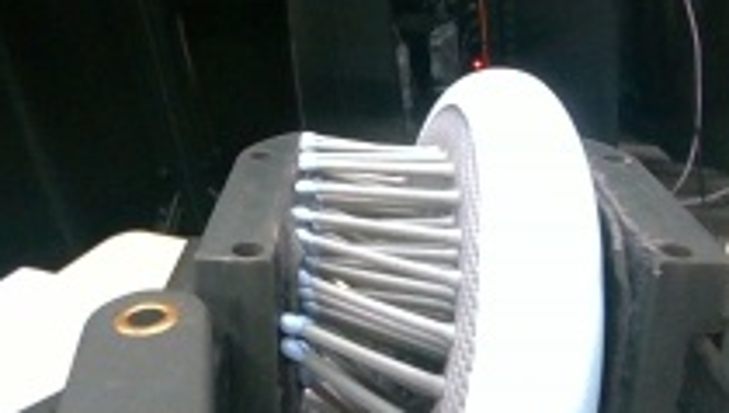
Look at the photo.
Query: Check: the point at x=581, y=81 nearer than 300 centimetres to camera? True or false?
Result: True
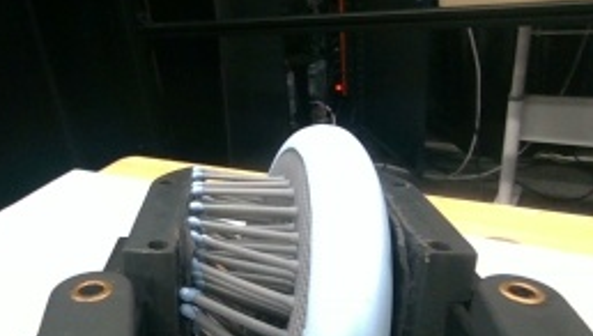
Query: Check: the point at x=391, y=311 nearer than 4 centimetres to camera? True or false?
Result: False
